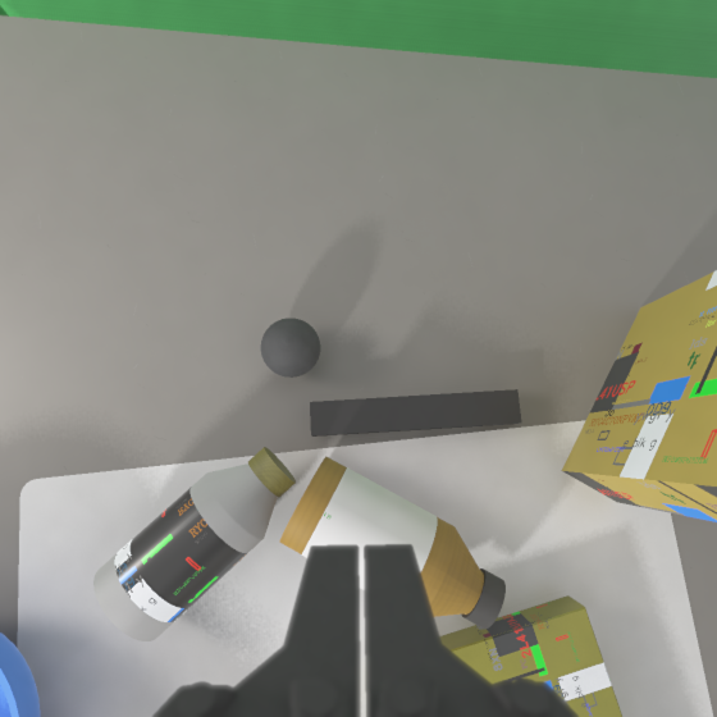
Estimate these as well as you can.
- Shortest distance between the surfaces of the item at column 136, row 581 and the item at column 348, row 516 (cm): 0.9
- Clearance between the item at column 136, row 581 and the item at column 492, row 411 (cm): 2.6
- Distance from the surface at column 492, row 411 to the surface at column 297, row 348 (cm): 13.5
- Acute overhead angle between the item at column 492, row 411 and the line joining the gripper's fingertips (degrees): 3
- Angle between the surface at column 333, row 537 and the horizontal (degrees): 14
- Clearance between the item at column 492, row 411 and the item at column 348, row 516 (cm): 1.6
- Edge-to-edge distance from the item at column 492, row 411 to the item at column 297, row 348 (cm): 1.8
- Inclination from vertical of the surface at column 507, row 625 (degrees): 1
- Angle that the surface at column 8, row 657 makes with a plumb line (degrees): 10
